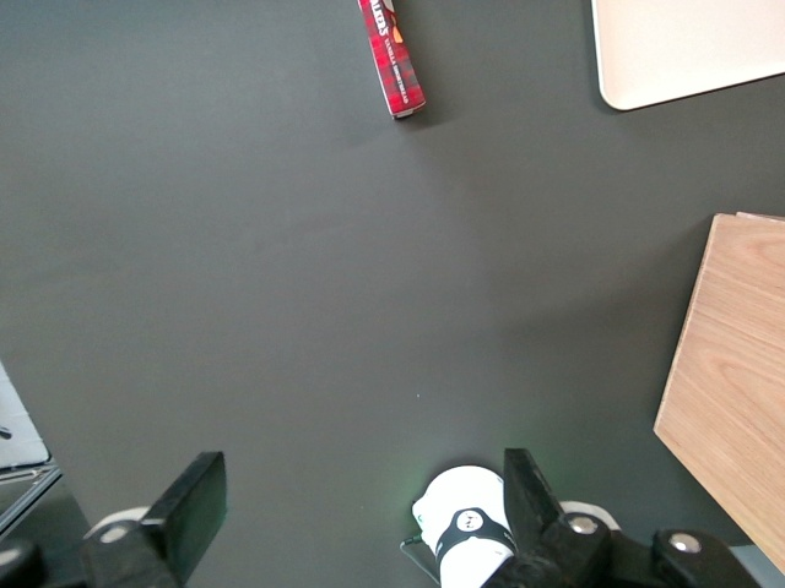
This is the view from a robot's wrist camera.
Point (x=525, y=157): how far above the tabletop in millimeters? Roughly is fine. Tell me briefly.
It's 0 mm up.

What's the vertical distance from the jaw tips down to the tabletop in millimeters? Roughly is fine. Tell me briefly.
The drop is 532 mm.

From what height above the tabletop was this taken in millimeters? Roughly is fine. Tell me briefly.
It's 671 mm up.

